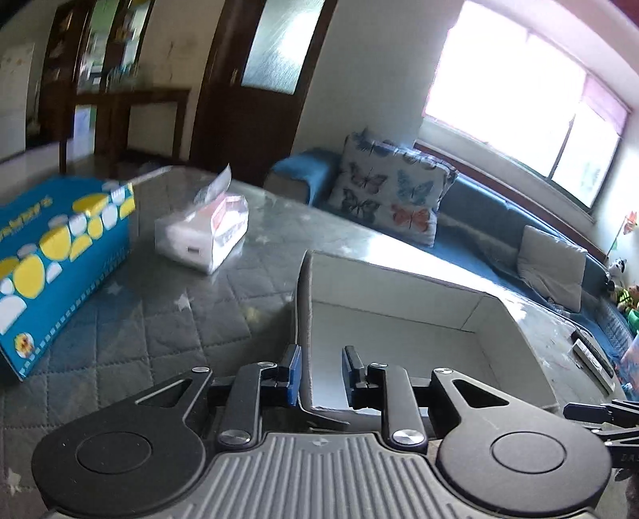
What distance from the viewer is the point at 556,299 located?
4.862 feet

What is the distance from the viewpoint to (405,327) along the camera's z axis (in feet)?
1.189

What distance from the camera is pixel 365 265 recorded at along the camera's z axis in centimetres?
32.2

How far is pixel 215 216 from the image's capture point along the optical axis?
1.096 ft

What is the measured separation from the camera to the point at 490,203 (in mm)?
1634

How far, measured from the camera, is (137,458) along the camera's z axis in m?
0.045

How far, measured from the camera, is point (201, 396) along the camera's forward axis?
7.9cm

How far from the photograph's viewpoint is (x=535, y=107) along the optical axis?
177.9 cm

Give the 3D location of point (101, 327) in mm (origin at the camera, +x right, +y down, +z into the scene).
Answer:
(-217, 46, 230)

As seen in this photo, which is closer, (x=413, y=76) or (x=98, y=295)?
(x=98, y=295)

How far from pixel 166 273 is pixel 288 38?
236.2cm

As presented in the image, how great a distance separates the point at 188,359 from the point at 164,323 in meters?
0.052

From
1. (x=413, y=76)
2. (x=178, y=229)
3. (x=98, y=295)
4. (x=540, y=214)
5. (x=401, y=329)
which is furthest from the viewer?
(x=540, y=214)

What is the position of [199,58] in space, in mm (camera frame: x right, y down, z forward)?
(-949, -1710, 1656)

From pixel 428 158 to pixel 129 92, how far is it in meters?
1.907

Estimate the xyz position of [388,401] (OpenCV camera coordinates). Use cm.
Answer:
(2.0, 3.6, 8.2)

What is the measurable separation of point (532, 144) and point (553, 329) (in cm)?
241.8

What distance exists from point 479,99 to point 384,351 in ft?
8.611

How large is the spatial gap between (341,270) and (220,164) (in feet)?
7.570

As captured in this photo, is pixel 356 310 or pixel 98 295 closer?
pixel 98 295

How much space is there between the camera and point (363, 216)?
1487 millimetres

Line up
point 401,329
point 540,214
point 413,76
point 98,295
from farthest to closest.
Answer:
point 540,214 > point 413,76 > point 401,329 > point 98,295

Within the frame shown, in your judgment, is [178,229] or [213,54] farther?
[213,54]
